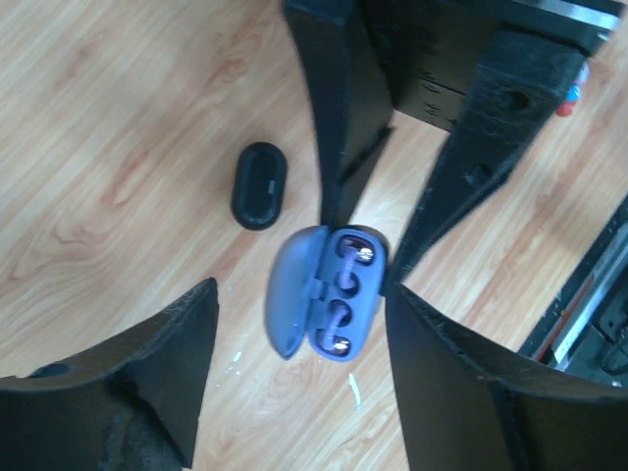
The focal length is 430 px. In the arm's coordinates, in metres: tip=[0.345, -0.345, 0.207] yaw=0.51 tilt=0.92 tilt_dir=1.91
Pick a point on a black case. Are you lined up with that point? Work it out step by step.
Black case: at (259, 185)
Spot straight below the gripper: (287, 282)
Offset right in the image ≈ 0.005 m (measured in the arm's xy plane; from this camera angle, the point appears left of the landing spot)
Offset up in the image ≈ 0.059 m
Image right, in the arm's axes = (cos(yaw), sin(yaw)) = (cos(0.51), sin(0.51)) = (0.873, 0.488)
Image up, in the arm's axes = (-sin(yaw), cos(yaw)) = (-0.488, 0.873)
Move = offset right × image right + offset up × image up = 0.005 × (0.873, 0.488) + 0.059 × (-0.488, 0.873) = (-0.024, 0.054) m
Target = tip + move = (0.345, -0.345) + (-0.024, 0.054) = (0.321, -0.291) m
Distance to move = √((-0.024)² + 0.054²) = 0.059 m
Lined up (within 0.02 m)? 0.059 ≥ 0.02, so no
